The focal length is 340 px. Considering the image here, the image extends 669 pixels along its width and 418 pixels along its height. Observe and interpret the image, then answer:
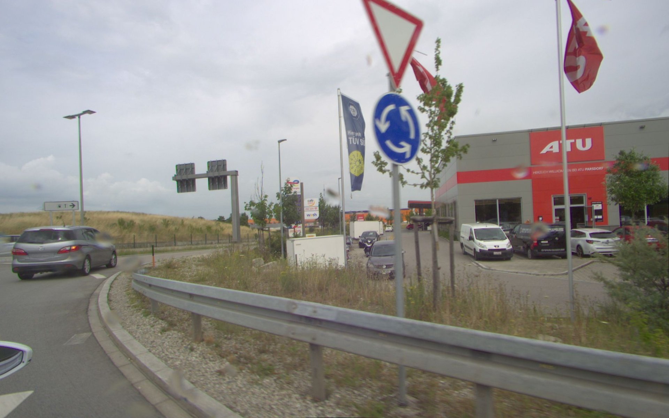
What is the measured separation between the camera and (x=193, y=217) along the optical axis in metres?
74.5

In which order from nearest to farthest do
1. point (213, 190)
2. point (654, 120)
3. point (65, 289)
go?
point (65, 289)
point (654, 120)
point (213, 190)

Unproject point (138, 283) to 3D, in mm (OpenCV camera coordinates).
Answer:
(-3744, 1255, 6526)

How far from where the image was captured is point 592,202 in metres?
28.0

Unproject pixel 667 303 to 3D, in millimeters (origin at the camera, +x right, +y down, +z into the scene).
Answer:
(6436, 1636, 6611)

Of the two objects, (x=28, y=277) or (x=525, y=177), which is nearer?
(x=28, y=277)

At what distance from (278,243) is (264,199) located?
3.82 meters

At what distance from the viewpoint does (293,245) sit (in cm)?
1524

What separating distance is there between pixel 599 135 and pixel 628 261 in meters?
26.8

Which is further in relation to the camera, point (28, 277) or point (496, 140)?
point (496, 140)

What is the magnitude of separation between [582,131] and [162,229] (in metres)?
54.2

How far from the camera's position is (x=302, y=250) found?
15382 mm

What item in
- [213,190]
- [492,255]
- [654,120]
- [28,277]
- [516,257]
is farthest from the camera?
[213,190]

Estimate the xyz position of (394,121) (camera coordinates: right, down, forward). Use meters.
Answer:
(0.49, -0.74, 2.79)

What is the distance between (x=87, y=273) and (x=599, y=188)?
3440 centimetres

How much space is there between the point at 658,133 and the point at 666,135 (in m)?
0.59

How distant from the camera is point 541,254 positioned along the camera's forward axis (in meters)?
17.7

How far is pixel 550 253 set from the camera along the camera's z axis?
1755cm

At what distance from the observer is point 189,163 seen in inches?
1463

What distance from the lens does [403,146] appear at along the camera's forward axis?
2840 mm

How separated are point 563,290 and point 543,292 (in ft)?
2.35

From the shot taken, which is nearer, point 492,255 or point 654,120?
point 492,255

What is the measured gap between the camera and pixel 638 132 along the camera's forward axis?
27404 millimetres
